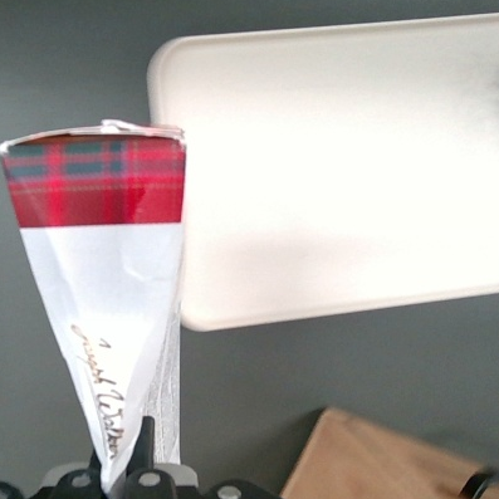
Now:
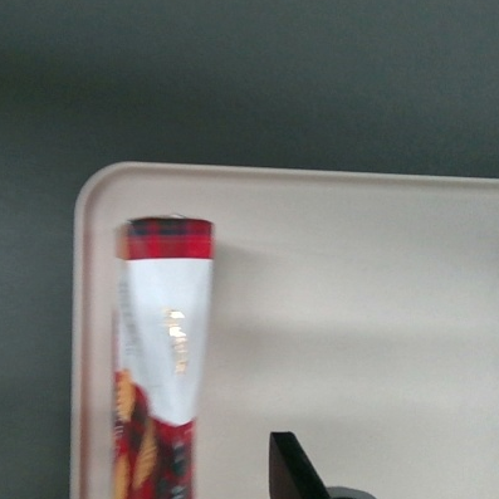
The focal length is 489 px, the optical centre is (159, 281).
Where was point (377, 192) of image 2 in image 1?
[369, 39]
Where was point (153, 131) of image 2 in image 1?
[201, 10]
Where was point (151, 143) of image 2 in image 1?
[200, 20]
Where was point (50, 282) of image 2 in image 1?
hidden
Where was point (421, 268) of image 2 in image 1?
[404, 94]
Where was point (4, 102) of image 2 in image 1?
[89, 0]
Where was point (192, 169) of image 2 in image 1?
[232, 36]
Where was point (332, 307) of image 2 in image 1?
[340, 131]
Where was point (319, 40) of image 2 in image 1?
out of view
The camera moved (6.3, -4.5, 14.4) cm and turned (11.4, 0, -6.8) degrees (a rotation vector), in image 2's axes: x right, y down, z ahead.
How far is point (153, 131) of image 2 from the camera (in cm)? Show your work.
Match in image 1: (201, 10)
Lens distortion: small
Corrected for the turn = (201, 10) rotated by (-11.4, 0, 6.8) degrees = (221, 132)
Parallax in x = 221 − 153 = 68 px
Pixels from centre = 221 − 159 = 62 px
Depth = (focal length × move right − pixels from centre × move ahead) / parallax = (489 × 6.3 − 62 × 14.4) / 68 = (3080.7 − 892.8) / 68 = 2187.9 / 68 = 32.2 cm
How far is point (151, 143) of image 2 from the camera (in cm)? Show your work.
Match in image 1: (200, 20)
Lens distortion: small
Corrected for the turn = (200, 20) rotated by (-11.4, 0, 6.8) degrees = (220, 140)
Parallax in x = 220 − 151 = 69 px
Pixels from centre = 220 − 159 = 61 px
Depth = (focal length × move right − pixels from centre × move ahead) / parallax = (489 × 6.3 − 61 × 14.4) / 69 = (3080.7 − 878.4) / 69 = 2202.3 / 69 = 31.9 cm
